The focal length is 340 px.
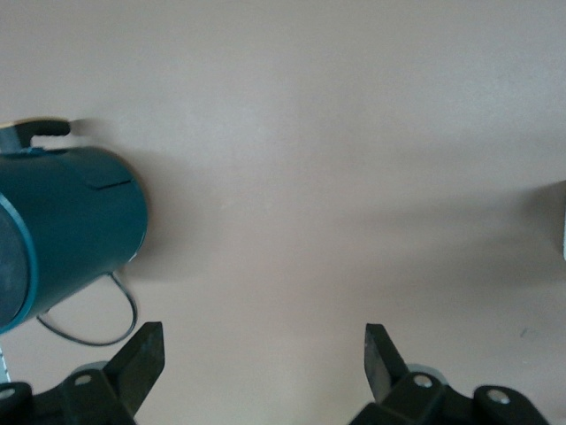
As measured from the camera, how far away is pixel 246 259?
622mm

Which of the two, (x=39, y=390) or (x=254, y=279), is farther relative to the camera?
(x=39, y=390)

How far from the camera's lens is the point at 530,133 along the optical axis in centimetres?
52.2

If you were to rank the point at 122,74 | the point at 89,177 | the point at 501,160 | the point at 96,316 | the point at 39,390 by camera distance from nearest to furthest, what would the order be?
the point at 89,177 < the point at 501,160 < the point at 122,74 < the point at 96,316 < the point at 39,390

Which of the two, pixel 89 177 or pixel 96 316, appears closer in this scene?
pixel 89 177

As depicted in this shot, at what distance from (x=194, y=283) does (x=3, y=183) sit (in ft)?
1.120

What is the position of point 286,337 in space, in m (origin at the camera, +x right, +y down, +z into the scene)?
(0.002, 0.229, 0.647)

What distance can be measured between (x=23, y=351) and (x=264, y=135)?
696 millimetres

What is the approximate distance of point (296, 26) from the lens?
20.78 inches

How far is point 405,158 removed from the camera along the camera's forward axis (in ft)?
1.813

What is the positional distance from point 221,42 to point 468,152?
430 mm

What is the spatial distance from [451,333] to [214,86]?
1.941 ft

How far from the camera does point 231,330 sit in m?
0.658

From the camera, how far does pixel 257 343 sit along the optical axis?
658 millimetres

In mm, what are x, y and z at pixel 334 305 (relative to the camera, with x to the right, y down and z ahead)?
(89, 162, 622)

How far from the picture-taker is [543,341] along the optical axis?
0.590 meters

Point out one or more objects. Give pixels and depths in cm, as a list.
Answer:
- teal drum (62, 230): 41.8 cm

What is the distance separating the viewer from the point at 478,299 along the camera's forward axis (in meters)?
0.587
